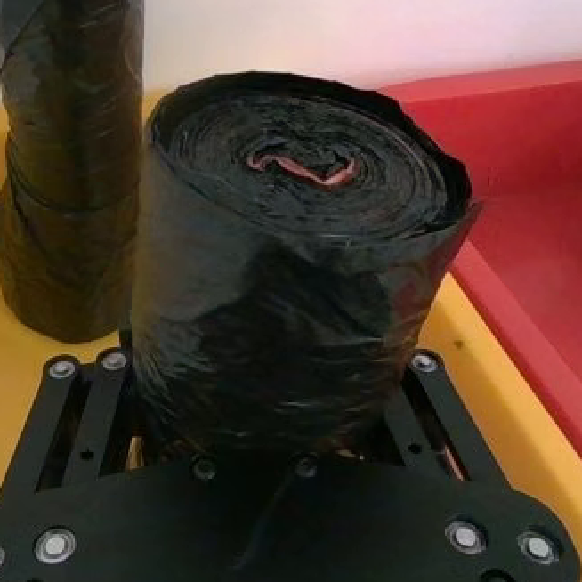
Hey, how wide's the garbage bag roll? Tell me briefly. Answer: The garbage bag roll has a width of 1.9 inches.
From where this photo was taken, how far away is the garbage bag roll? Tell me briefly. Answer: In this image, the depth of the garbage bag roll is roughly 3.7 inches.
